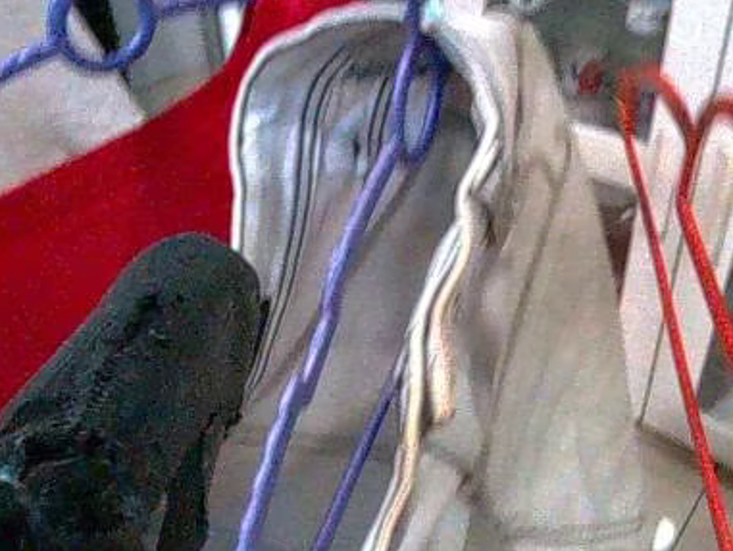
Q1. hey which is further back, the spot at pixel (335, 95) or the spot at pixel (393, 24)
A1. the spot at pixel (335, 95)

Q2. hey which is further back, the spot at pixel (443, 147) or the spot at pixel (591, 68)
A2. the spot at pixel (591, 68)

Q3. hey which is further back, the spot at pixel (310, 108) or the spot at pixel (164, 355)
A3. the spot at pixel (310, 108)

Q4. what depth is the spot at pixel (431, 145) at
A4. 24.8 centimeters

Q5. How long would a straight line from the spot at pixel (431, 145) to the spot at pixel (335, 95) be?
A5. 3.8 centimeters

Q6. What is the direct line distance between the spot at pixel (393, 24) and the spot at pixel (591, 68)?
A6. 86.0 centimeters

